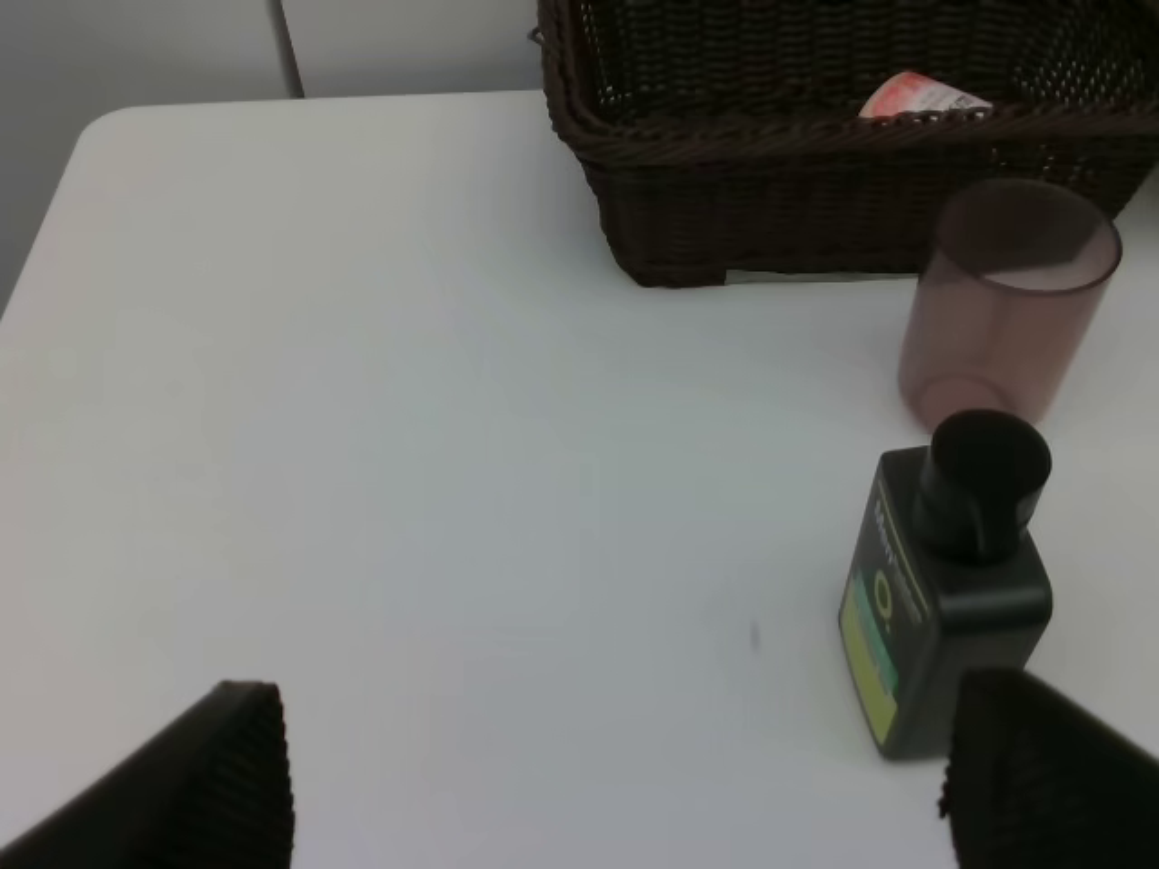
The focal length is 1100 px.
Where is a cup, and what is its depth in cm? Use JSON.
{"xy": [1027, 254], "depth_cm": 44.8}
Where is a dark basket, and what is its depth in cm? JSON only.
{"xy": [727, 163], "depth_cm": 47.2}
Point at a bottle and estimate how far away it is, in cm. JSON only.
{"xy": [948, 598], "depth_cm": 31.4}
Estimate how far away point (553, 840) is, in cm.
37.1
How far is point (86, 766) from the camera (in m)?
0.392
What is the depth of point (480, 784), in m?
0.384
